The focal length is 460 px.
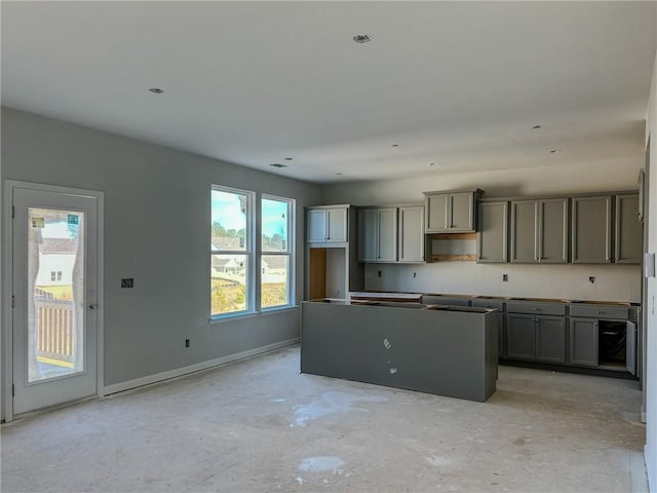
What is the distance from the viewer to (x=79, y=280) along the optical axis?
15.1ft

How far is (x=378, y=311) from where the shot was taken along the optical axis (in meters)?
5.24

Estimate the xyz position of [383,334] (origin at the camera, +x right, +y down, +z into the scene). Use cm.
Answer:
(61, 98, 518)

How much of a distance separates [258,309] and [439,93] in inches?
168

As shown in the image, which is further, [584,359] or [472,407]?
[584,359]

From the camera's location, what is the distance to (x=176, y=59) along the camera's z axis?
9.82 feet

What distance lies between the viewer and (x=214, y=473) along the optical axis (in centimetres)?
308

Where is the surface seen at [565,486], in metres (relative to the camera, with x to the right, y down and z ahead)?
(1.49, 1.51, 2.93)

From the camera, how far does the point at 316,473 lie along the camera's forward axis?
307 centimetres

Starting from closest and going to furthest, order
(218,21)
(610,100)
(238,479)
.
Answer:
(218,21) < (238,479) < (610,100)

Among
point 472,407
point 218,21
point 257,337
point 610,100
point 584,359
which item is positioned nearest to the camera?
point 218,21

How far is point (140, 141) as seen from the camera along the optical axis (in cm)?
516

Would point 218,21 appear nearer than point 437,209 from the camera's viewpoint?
Yes

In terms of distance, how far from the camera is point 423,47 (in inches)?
111

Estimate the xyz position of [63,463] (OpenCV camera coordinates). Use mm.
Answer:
(-1851, 1514, 3236)

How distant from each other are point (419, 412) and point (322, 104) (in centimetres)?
289

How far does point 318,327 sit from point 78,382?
2.60 meters

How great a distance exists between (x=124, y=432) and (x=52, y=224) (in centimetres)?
207

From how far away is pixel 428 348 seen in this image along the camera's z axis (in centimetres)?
490

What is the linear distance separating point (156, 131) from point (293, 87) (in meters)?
1.97

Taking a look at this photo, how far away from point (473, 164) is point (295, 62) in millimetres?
4061

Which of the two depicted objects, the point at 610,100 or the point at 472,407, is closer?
the point at 610,100

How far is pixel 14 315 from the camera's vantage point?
409 cm
